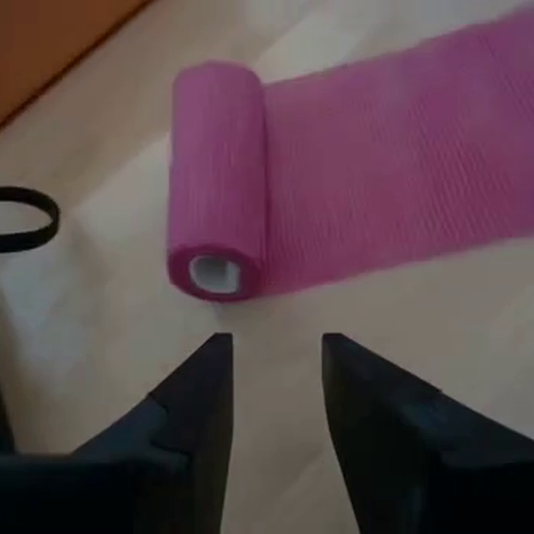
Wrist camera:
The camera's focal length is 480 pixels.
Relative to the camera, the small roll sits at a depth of 17.7 cm.
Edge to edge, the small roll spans 3.6 cm.
